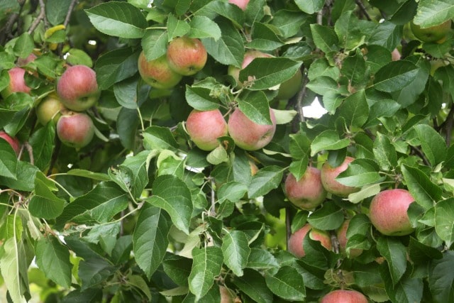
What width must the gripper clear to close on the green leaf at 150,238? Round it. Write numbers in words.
Five centimetres
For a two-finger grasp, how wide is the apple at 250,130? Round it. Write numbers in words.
Seven centimetres
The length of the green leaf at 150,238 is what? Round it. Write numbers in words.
Ten centimetres
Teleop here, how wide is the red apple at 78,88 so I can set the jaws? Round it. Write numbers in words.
Seven centimetres
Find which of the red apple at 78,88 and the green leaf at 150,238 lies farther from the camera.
The red apple
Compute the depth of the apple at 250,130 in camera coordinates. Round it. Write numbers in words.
One hundred forty-five centimetres
